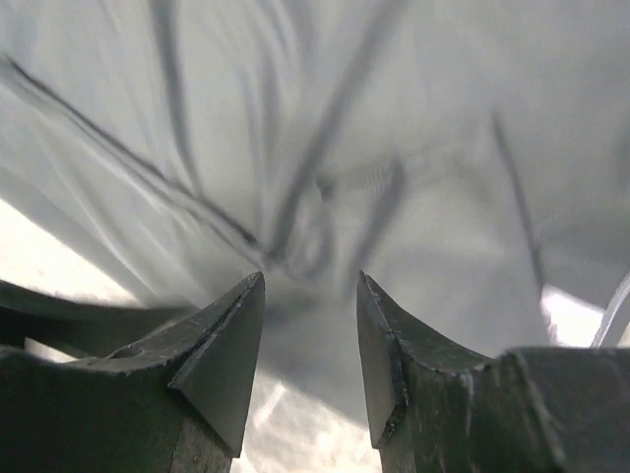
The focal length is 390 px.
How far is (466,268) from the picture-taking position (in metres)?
0.219

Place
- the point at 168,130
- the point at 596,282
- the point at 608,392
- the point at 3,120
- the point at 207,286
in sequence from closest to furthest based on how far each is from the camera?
the point at 608,392
the point at 596,282
the point at 168,130
the point at 207,286
the point at 3,120

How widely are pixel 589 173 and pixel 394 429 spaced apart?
172 mm

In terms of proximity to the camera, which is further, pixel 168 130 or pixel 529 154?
pixel 168 130

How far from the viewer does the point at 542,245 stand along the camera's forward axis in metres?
0.199

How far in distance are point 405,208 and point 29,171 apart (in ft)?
1.282

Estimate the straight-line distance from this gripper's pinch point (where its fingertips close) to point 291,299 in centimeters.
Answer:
13.4

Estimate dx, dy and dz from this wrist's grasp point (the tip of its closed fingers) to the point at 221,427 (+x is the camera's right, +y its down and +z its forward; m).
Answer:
(-0.018, 0.027, -0.059)

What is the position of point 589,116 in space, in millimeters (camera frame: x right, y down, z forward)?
(124, -55, 178)

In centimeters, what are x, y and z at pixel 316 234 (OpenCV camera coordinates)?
(-0.4, 0.0, 25.8)

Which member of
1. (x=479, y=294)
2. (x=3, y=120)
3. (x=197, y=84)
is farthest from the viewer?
(x=3, y=120)

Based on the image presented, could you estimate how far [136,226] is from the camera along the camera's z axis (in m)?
0.337

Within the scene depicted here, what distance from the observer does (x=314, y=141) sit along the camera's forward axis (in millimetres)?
243

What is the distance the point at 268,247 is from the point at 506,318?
160mm

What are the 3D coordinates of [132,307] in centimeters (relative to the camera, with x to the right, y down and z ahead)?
(-12.2, 4.7, 24.7)

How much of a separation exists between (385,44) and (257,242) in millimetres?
154

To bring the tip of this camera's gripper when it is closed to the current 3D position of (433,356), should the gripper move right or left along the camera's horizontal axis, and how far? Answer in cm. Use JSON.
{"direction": "right", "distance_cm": 2.6}

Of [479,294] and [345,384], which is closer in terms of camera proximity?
[479,294]

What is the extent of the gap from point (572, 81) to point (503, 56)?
33mm

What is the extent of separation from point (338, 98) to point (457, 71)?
2.68 inches

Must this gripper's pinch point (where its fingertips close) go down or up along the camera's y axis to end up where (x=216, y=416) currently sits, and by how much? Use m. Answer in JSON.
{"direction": "down", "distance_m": 0.022}

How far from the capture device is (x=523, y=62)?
18.5 cm

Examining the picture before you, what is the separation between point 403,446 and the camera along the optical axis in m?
0.069

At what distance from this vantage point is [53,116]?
353 mm

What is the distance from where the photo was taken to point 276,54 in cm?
24.1

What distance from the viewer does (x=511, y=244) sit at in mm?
206

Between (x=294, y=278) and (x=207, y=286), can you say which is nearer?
(x=294, y=278)
